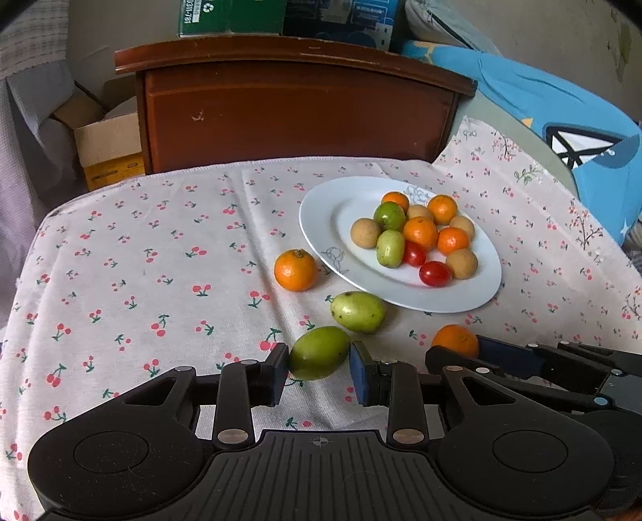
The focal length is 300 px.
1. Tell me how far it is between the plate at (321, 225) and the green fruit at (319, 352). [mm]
About 149 mm.
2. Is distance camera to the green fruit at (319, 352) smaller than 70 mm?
No.
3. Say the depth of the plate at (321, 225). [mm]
About 264 mm.
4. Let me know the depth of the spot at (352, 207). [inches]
About 11.9 in.
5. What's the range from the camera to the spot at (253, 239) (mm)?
About 255 mm.
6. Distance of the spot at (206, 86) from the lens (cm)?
About 26.7 cm.
